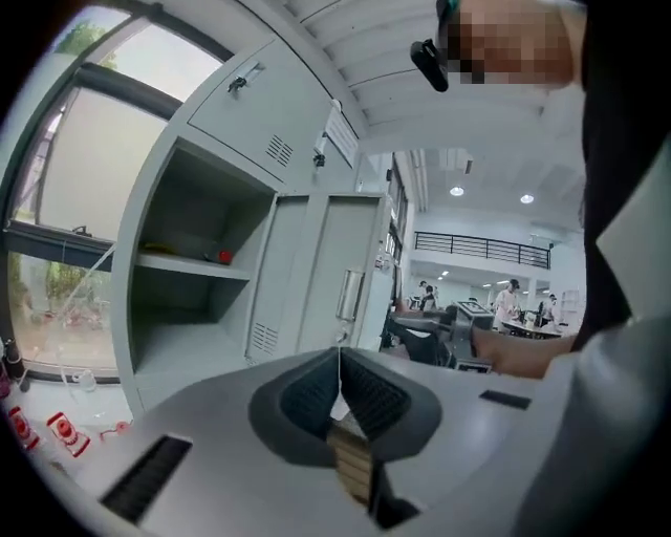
Query: Do you have the open locker in sight? Reply YES or NO.
Result: YES
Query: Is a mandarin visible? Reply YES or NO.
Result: NO
